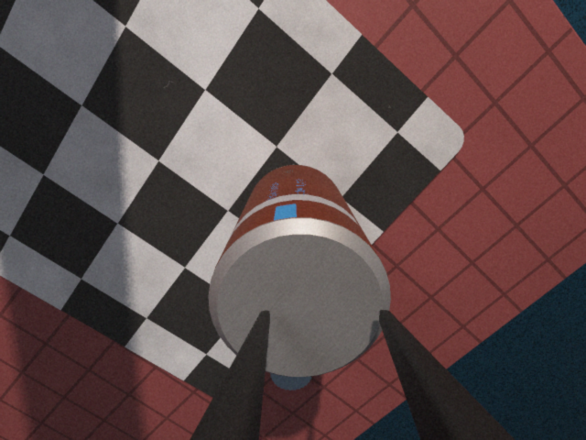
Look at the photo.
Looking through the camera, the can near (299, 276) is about 4.3 in away.
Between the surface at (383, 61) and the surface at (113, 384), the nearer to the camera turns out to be the surface at (383, 61).
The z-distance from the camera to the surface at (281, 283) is 4.4 in.
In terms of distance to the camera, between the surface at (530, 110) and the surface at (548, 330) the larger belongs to the surface at (548, 330).
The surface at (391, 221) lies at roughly 9.2 in from the camera.
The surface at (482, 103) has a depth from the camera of 8.3 in.
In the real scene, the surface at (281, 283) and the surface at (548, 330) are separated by 65.7 in, point to point.
